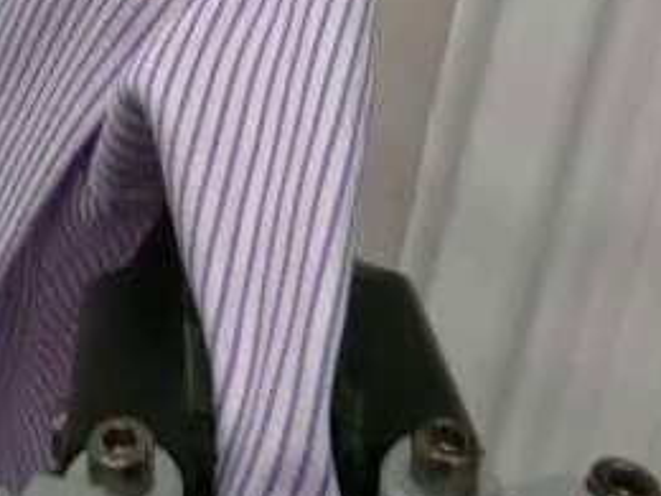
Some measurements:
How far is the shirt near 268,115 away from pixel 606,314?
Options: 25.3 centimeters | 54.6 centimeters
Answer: 54.6 centimeters
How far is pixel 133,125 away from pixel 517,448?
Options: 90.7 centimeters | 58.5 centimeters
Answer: 58.5 centimeters
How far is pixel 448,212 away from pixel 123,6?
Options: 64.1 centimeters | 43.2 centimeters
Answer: 64.1 centimeters
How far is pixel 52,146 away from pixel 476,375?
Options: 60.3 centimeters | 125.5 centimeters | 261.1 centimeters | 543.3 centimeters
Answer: 60.3 centimeters
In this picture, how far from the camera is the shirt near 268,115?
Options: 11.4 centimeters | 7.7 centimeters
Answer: 11.4 centimeters
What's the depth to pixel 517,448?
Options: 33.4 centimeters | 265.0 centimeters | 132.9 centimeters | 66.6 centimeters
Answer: 66.6 centimeters
